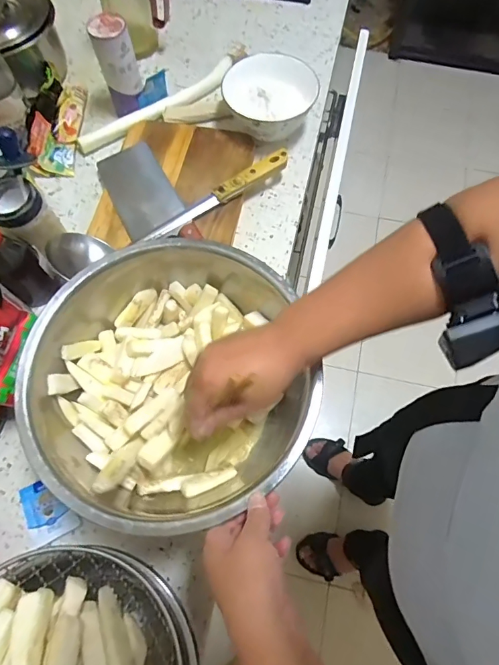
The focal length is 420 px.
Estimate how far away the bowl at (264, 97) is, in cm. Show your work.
Edges: (221, 93), (319, 93)
Real size ≈ 14.9 cm
Size in pixels = 319 - 221 = 98 px
Distance = focal length · real size / size in pixels = 420 · 14.9 / 98 = 63.9 cm
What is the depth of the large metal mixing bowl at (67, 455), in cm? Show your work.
Edges: (15, 387), (323, 387)
Real size ≈ 33.7 cm
Size in pixels = 323 - 15 = 308 px
Distance = focal length · real size / size in pixels = 420 · 33.7 / 308 = 46.0 cm
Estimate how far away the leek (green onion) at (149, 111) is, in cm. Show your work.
Edges: (79, 150), (231, 66)
Real size ≈ 28.0 cm
Size in pixels = √((231 - 79)² + (150 - 66)²) = 174 px
Distance = focal length · real size / size in pixels = 420 · 28.0 / 174 = 67.6 cm
